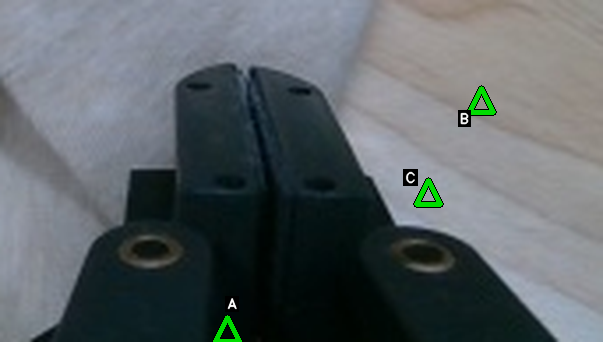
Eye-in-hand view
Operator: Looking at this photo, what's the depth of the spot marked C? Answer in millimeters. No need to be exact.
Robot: 122 millimetres
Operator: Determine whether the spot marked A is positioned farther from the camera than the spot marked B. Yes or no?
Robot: no
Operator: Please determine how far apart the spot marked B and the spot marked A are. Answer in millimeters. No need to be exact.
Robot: 69 millimetres
